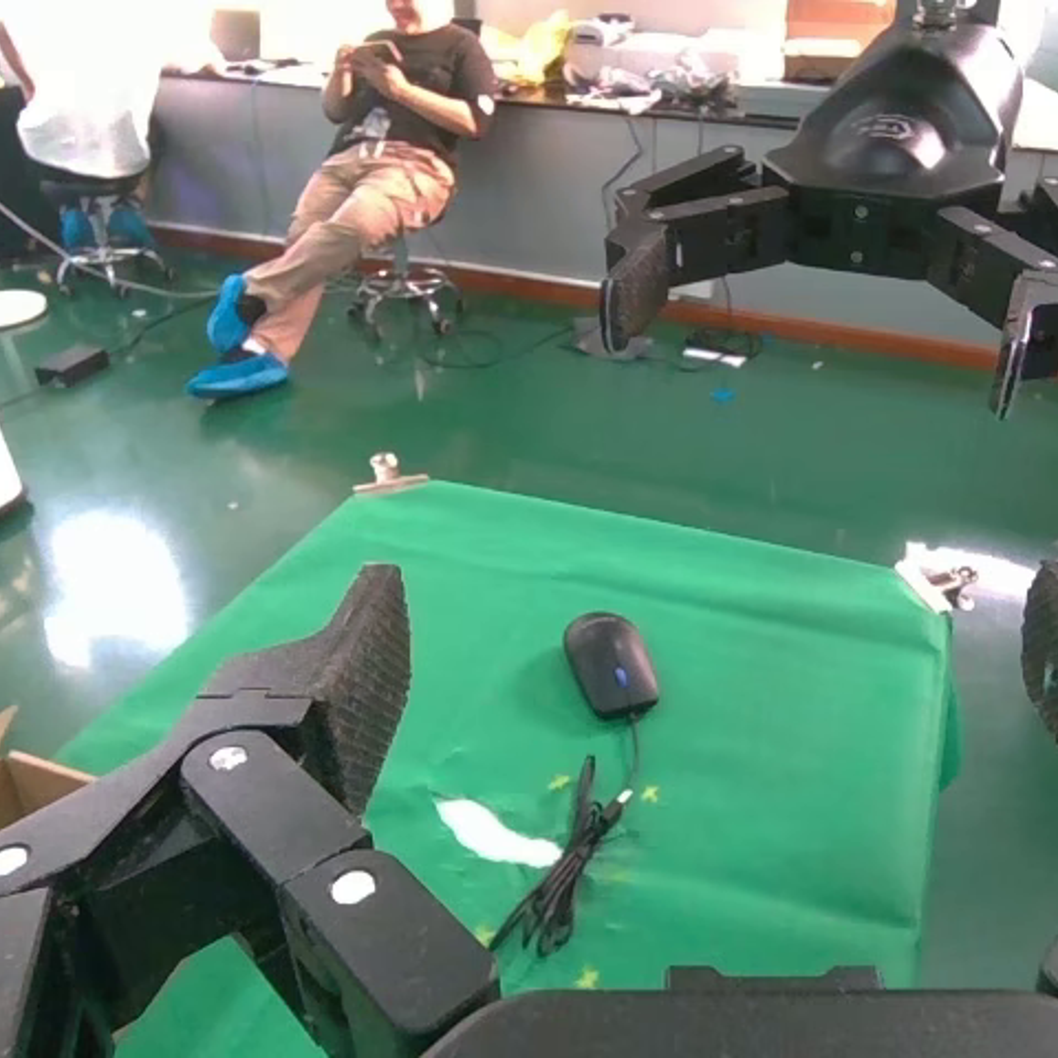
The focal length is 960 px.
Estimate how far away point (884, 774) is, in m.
0.68
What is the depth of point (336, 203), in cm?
301.8
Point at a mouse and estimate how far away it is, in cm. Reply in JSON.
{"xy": [607, 655], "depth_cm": 73.7}
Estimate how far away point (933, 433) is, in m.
2.85
